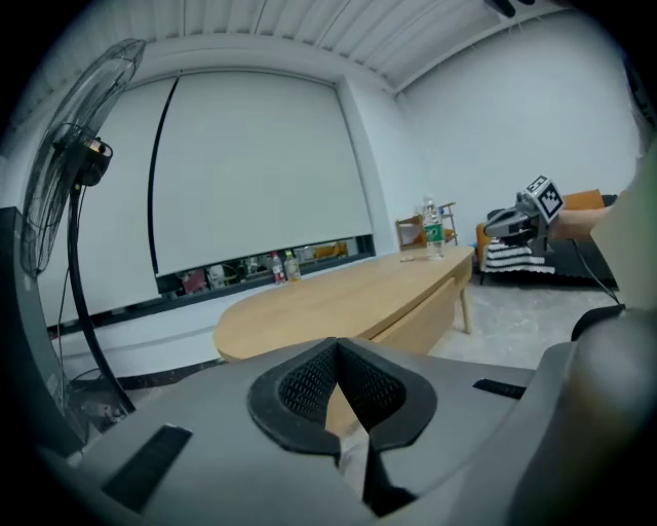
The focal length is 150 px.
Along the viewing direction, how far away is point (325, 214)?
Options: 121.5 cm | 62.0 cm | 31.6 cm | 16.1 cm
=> 121.5 cm
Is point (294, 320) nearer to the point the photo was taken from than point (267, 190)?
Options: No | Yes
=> Yes
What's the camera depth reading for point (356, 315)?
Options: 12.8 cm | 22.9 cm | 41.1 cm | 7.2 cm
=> 22.9 cm
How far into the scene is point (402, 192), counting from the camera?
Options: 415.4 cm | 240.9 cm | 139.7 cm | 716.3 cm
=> 139.7 cm
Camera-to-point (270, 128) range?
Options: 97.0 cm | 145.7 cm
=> 97.0 cm
